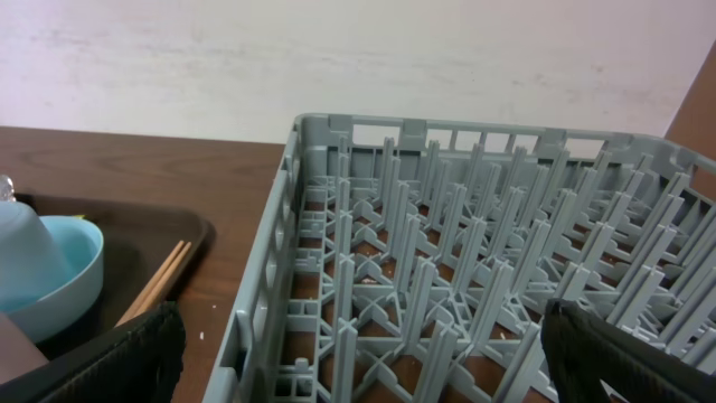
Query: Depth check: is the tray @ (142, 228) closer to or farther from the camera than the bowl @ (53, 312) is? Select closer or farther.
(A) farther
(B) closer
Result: (A)
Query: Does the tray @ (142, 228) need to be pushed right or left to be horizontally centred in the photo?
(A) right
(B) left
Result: (A)
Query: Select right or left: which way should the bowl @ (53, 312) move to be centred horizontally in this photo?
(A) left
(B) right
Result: (B)
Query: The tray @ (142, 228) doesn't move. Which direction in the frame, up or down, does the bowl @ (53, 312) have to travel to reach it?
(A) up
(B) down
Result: (A)
